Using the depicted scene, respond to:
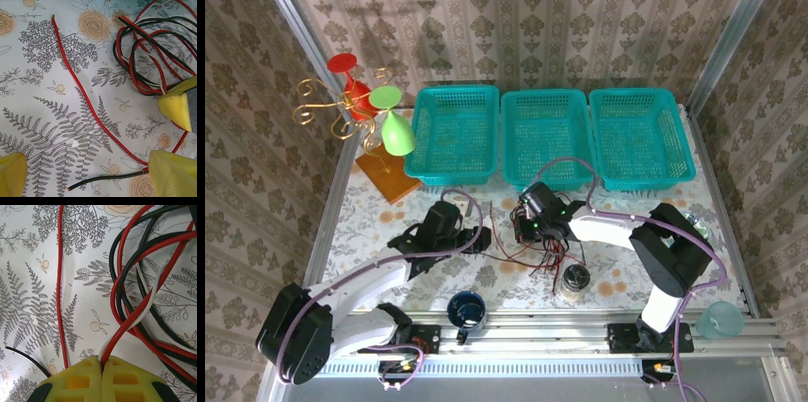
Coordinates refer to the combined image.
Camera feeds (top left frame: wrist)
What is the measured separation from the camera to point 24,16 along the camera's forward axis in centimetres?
17.5

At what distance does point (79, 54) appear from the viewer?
0.191 metres

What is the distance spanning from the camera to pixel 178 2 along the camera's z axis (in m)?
0.281

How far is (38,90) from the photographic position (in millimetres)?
165

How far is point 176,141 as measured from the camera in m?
0.217

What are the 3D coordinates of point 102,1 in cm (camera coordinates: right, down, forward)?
(0.5, -12.5, 22.1)

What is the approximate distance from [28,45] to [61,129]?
92 millimetres

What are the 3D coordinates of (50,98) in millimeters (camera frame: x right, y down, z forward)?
(-47, 0, 168)

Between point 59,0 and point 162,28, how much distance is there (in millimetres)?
150

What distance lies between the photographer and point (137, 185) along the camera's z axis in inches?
7.26

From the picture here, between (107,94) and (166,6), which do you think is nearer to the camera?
(107,94)

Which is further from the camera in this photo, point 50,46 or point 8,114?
point 50,46

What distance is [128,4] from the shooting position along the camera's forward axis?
0.780 feet

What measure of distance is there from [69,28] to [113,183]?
6.85 inches

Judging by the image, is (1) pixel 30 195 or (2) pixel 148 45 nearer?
(1) pixel 30 195

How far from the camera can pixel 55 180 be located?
0.154m

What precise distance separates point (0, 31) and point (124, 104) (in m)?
0.151

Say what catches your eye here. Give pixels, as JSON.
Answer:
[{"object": "loose red wire", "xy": [79, 85]}]
